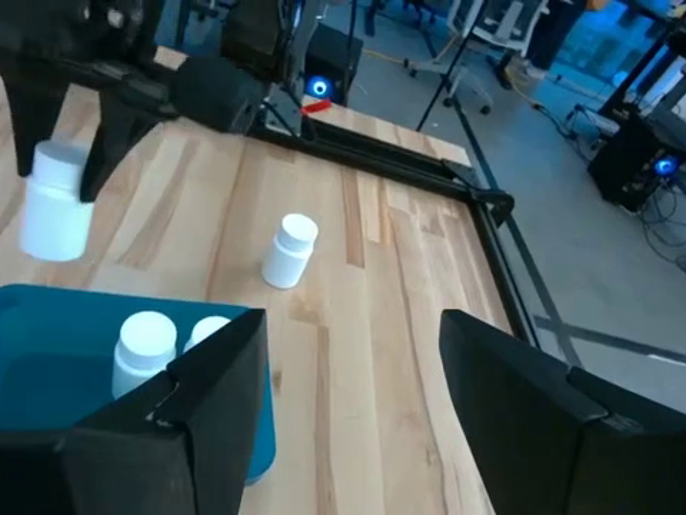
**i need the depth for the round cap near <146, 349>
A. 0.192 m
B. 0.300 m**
B

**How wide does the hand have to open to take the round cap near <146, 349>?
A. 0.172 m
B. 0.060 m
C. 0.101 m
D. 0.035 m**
D

